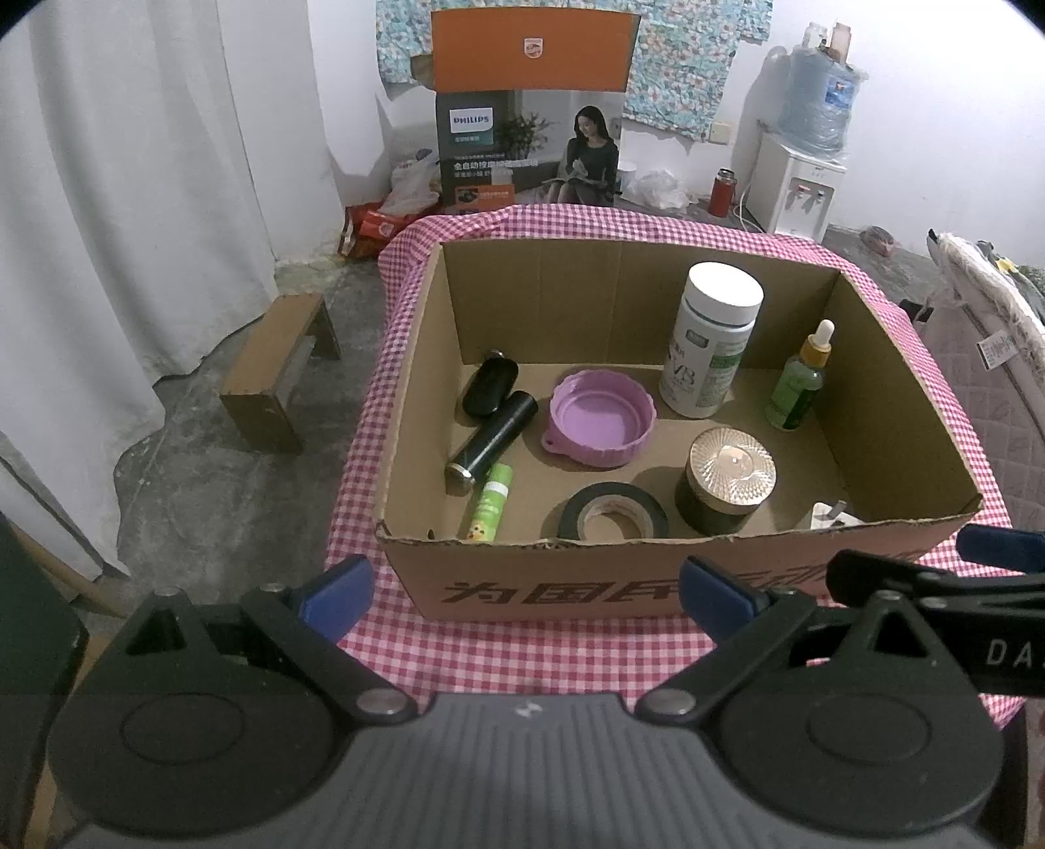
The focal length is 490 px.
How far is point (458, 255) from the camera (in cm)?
31.1
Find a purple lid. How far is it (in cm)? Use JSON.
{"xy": [604, 416], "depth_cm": 34.2}
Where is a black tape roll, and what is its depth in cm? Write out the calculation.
Pixel: (611, 496)
Opposite edges: (563, 511), (663, 509)
Apparent span = √((663 − 563)² + (511 − 509)²) = 100 px
Real span ≈ 6.1 cm
Distance = focal length × real span ÷ apparent span = 490 × 6.1 ÷ 100 = 29.9 cm
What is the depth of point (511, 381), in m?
0.361
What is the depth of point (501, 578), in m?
0.199
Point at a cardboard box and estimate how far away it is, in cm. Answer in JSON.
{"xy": [560, 307], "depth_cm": 34.6}
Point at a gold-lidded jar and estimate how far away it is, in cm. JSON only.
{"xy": [727, 479], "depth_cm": 26.8}
